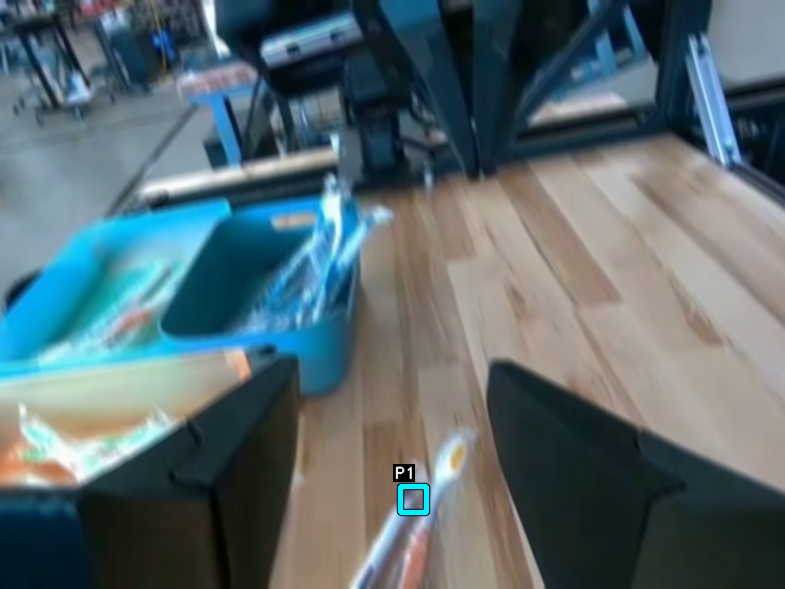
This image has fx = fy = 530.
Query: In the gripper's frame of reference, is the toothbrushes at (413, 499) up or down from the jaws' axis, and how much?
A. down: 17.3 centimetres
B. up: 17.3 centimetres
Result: A. down: 17.3 centimetres
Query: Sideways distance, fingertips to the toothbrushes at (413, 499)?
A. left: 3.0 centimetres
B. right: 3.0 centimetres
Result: B. right: 3.0 centimetres
